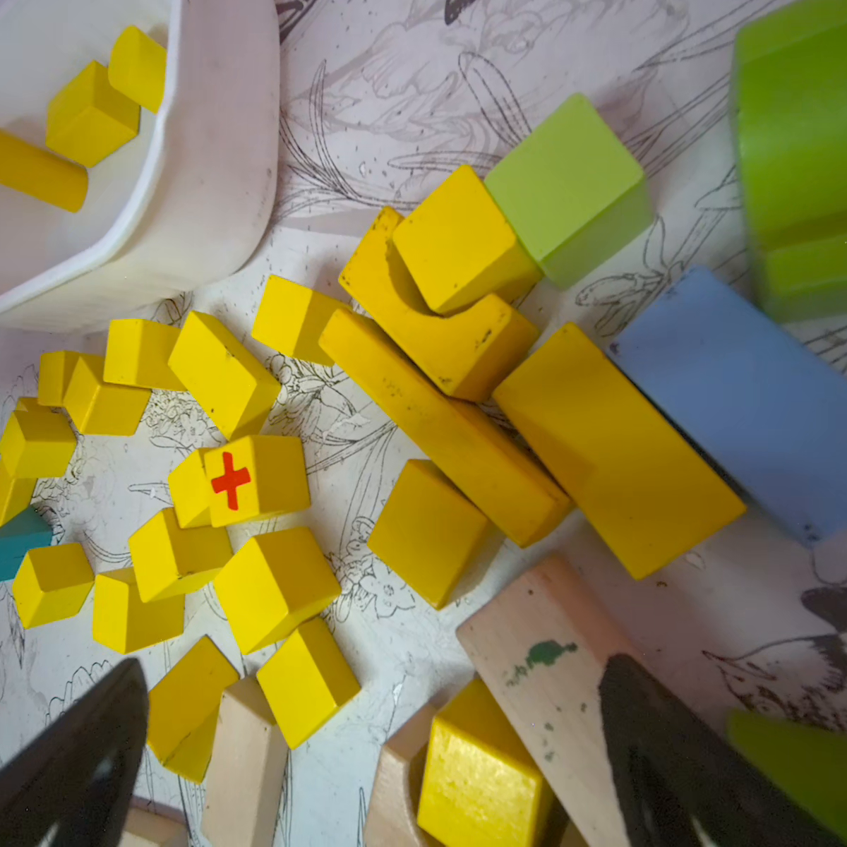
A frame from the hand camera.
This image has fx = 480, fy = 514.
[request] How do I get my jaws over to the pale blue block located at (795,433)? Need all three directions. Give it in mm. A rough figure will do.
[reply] 93 to the right, 37 up, 31 forward
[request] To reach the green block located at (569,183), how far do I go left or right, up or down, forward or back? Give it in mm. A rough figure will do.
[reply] 50 to the right, 83 up, 71 forward
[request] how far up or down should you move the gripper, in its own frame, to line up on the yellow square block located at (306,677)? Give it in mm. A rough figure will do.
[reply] 72 down
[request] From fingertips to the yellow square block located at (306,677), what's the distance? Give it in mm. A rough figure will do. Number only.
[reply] 94
